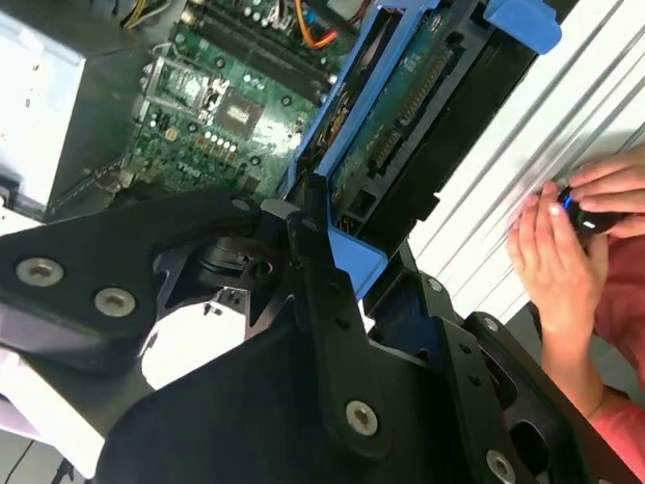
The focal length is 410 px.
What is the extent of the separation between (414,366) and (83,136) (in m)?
0.349

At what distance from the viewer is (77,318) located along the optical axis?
6.2 cm

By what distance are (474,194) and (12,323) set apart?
49.6 cm

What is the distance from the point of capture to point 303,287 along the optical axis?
86mm

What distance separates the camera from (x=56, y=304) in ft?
0.202

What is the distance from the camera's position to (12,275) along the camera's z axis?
63 mm

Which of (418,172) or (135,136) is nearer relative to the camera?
(418,172)

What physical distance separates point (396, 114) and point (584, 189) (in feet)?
1.374

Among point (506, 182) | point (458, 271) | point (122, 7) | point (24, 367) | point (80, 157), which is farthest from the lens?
point (458, 271)

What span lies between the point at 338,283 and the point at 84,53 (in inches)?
11.45

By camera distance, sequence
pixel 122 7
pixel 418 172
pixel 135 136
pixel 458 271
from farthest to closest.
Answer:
pixel 458 271 → pixel 135 136 → pixel 122 7 → pixel 418 172

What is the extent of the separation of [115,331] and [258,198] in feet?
1.393

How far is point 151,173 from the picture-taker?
0.466 m

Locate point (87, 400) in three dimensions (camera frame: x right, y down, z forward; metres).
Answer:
(-0.036, 0.024, 0.062)

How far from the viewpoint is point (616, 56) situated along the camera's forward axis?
1.365 ft

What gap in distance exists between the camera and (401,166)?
0.123 metres

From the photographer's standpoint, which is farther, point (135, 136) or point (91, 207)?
point (135, 136)

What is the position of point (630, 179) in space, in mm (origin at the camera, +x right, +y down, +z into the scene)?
(314, -64, 414)

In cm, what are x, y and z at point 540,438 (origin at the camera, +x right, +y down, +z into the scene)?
(5.0, 4.5, 9.3)

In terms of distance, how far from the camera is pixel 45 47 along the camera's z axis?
0.275 meters

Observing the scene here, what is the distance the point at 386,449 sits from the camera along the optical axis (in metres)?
0.061

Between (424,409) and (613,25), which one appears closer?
(424,409)
